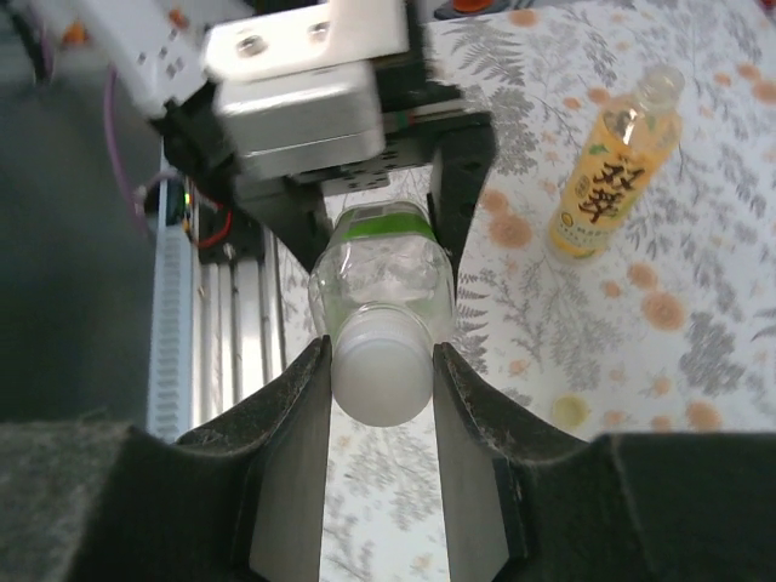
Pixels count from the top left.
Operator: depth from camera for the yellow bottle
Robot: 38.0 cm
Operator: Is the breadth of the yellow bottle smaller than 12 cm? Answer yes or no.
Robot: Yes
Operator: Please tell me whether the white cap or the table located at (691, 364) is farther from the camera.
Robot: The table
